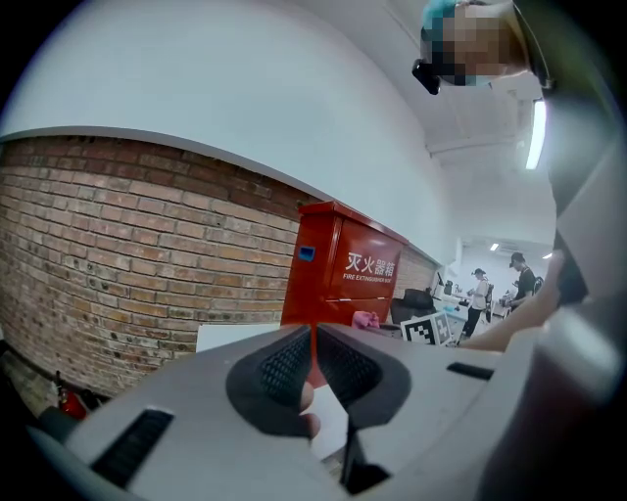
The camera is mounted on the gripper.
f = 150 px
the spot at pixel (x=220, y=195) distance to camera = 52.9 centimetres
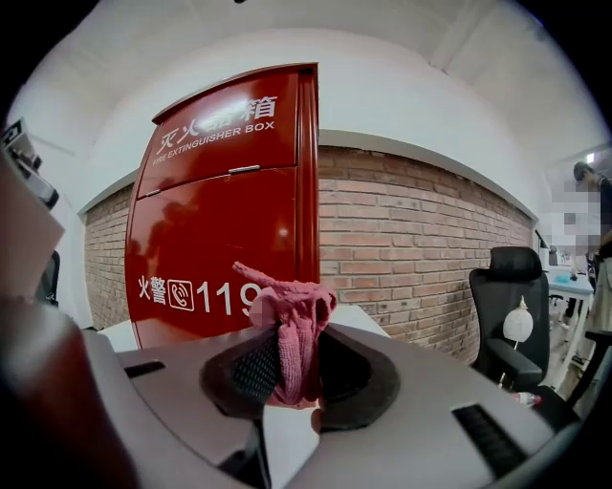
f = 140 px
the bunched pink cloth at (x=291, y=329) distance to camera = 9.0 centimetres
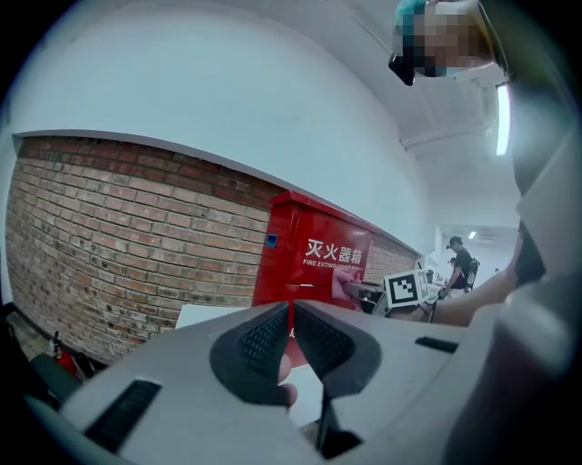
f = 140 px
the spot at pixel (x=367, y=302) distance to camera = 27.7 centimetres
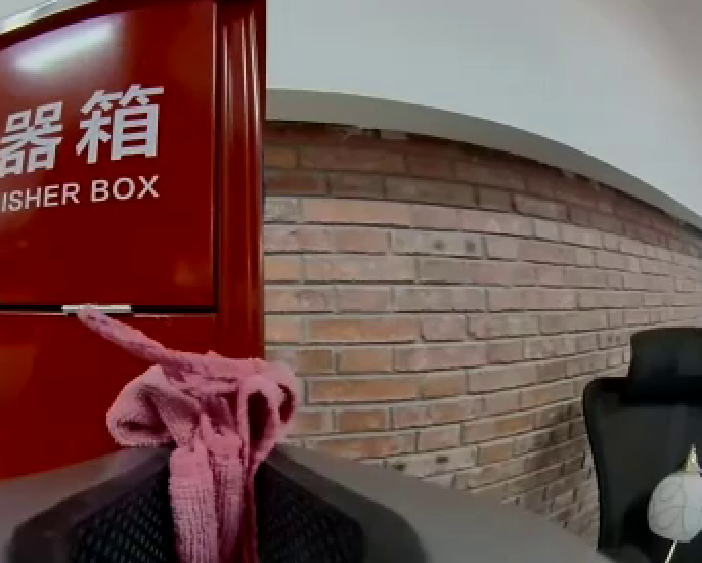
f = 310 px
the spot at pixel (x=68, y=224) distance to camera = 10.7 centimetres
